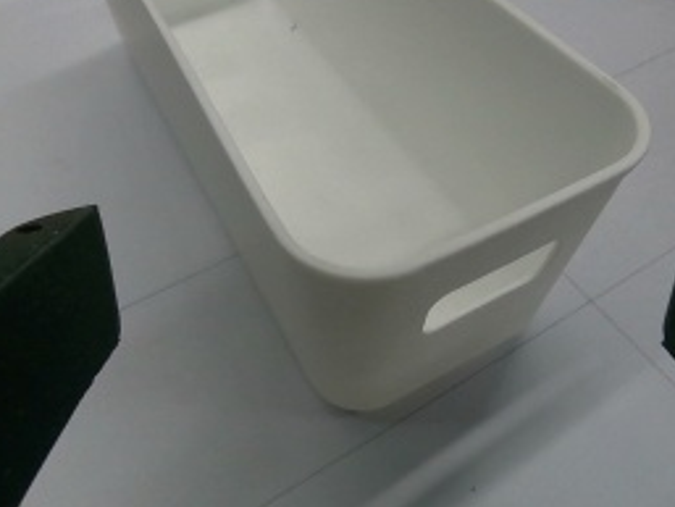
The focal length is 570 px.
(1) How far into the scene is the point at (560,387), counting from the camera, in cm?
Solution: 19.6 cm
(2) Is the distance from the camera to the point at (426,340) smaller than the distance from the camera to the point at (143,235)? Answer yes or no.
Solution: Yes
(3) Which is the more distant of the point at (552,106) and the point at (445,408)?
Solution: The point at (445,408)
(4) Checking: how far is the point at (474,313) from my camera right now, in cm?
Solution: 15.7 cm
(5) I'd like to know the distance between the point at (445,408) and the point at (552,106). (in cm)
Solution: 10.3 cm
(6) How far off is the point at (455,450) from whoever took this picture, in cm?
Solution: 18.5 cm
